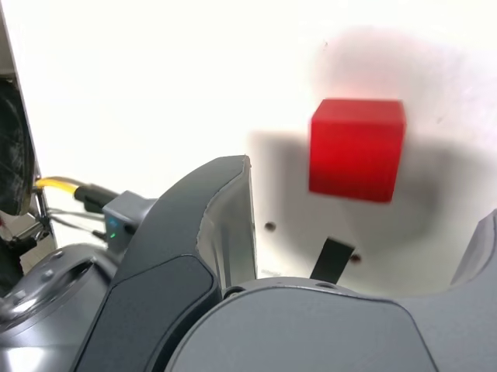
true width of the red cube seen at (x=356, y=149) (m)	0.039
